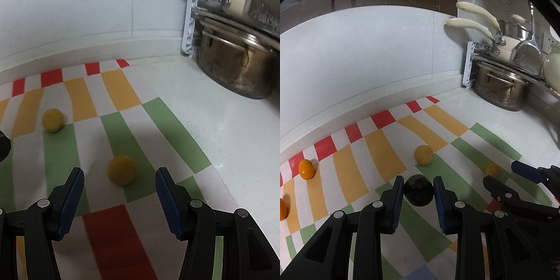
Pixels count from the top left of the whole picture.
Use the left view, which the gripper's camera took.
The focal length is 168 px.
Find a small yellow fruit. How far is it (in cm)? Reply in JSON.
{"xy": [122, 169], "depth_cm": 13.7}
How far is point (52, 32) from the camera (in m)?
0.259
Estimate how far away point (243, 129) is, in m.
0.192
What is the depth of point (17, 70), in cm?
26.5
